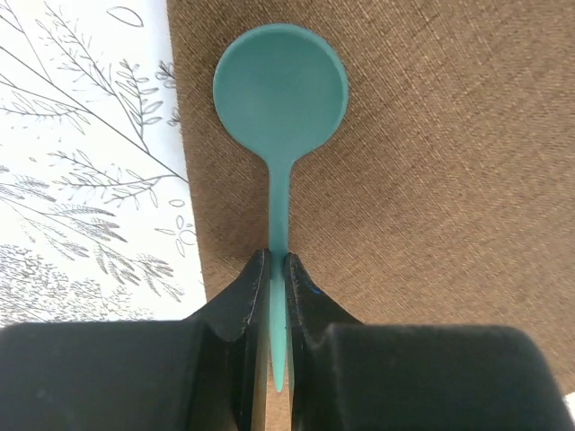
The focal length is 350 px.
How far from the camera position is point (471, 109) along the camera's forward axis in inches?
5.10

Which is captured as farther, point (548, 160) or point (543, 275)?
point (543, 275)

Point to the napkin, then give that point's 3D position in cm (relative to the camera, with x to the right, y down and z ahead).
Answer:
(431, 180), at (6.2, -1.6, 14.4)

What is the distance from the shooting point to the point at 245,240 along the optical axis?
5.99 inches

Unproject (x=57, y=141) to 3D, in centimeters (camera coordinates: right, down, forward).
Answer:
(-8.7, -3.0, 13.6)

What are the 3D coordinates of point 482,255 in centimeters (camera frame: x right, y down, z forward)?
(9.4, 1.7, 16.3)

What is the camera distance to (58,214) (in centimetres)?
15.3

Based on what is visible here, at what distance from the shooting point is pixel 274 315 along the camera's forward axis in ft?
0.528

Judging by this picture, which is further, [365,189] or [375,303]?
[375,303]

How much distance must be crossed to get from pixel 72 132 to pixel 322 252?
0.377 feet

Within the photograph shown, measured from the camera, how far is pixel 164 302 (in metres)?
0.179

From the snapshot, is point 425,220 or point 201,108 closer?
point 201,108

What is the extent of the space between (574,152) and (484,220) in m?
0.041

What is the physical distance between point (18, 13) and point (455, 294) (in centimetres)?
21.3

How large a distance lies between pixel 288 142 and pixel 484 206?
92mm

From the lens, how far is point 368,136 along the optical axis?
13.5 cm

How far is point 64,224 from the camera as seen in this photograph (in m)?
0.156

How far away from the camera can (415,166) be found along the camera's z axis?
141 millimetres
